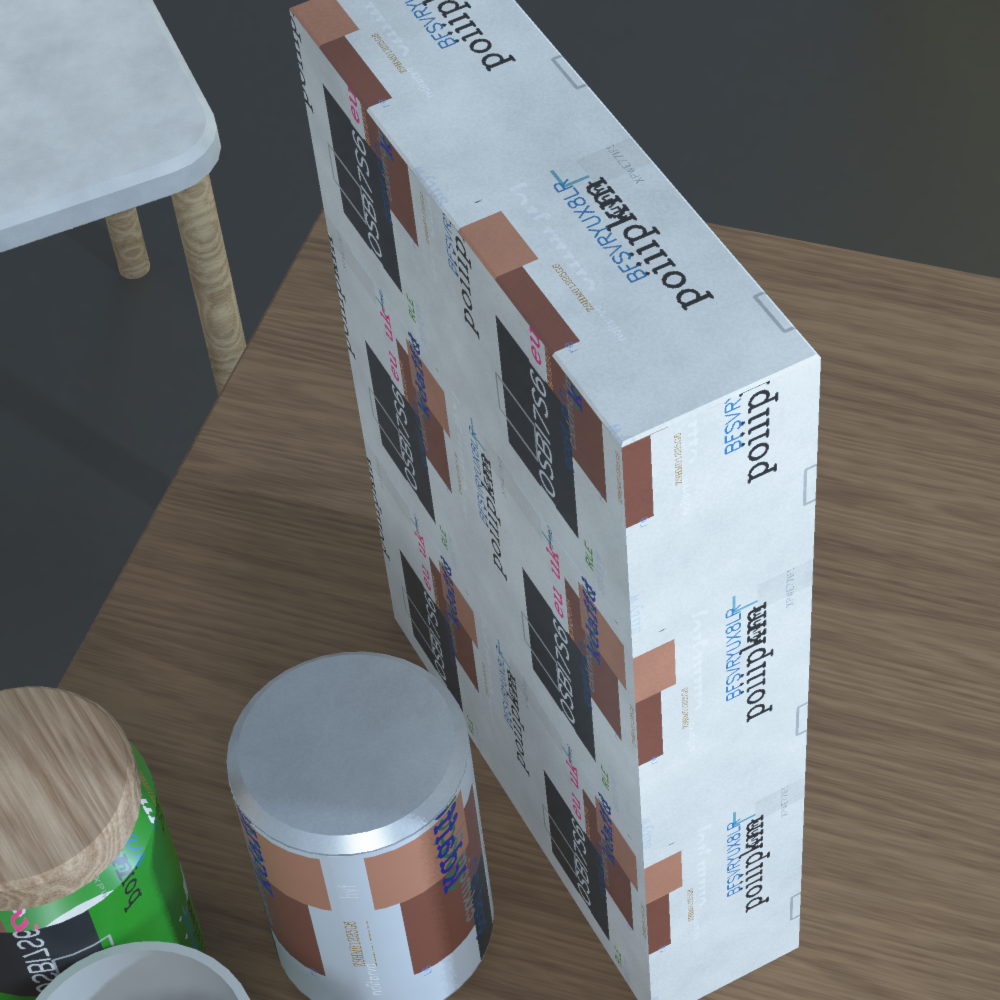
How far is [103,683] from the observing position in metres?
0.923

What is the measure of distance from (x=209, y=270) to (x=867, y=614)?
91.8 centimetres

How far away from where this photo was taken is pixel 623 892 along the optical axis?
0.781 metres

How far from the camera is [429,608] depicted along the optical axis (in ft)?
2.852

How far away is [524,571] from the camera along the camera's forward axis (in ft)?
2.396

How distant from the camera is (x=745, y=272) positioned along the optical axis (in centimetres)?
63.2

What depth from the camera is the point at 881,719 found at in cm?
88.8

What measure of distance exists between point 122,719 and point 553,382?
33.9 centimetres

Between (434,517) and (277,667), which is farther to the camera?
(277,667)

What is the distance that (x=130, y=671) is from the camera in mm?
925

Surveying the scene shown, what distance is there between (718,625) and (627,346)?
0.094 meters

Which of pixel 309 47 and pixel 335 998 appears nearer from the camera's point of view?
pixel 309 47

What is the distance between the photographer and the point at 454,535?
791 mm

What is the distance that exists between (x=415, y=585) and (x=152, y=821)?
149 mm

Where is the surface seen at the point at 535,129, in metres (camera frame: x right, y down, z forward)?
(0.009, -0.098, 0.671)

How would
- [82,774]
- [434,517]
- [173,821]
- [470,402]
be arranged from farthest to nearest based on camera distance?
[173,821]
[434,517]
[82,774]
[470,402]

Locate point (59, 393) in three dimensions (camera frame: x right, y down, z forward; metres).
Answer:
(-0.378, -0.091, 2.168)
